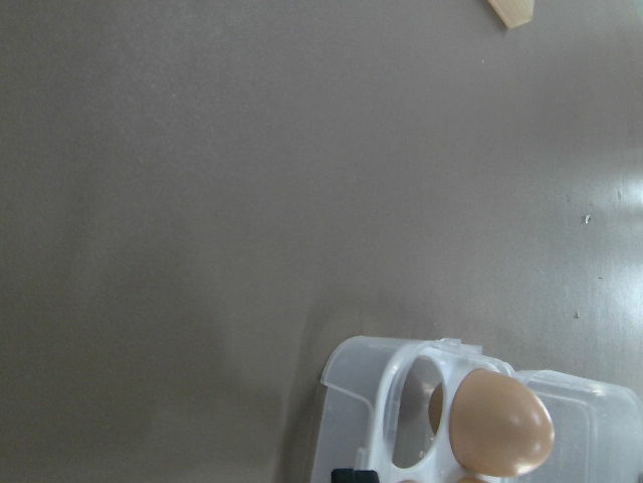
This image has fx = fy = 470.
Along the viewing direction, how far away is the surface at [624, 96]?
20.9 inches
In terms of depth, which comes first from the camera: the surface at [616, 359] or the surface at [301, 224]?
The surface at [301, 224]
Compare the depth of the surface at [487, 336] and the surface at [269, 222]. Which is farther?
The surface at [487, 336]
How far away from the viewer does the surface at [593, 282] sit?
16.9 inches
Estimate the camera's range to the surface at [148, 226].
5.5 inches
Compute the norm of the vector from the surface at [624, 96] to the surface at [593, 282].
9.7 inches
